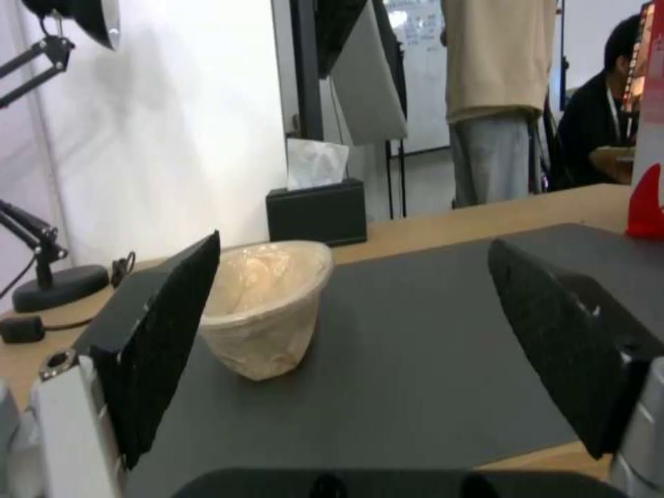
> distance camera the bowl at (267,312)
(Unit: mm) Reply in plain English.
Along the camera's viewing axis, the bowl at (267,312) is 253 mm out.
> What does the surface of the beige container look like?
It looks wrinkled and slightly shiny, with a smoother rim around the top.
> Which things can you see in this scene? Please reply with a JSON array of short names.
["beige bowl", "dark mat", "table", "tissue box", "desk lamp", "black gripper fingers", "standing person", "seated person", "whiteboard", "red and white object"]
> Camera distance of the mat at (415,346) in mm? Reply in plain English.
Seen from the camera, the mat at (415,346) lies at a depth of 346 mm.
> I want to know how far the tissue box at (317,210) is from the camera. (Unit: mm) Reply in plain English.
The distance from the camera to the tissue box at (317,210) is 675 mm.
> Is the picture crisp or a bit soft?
A bit soft and low-resolution
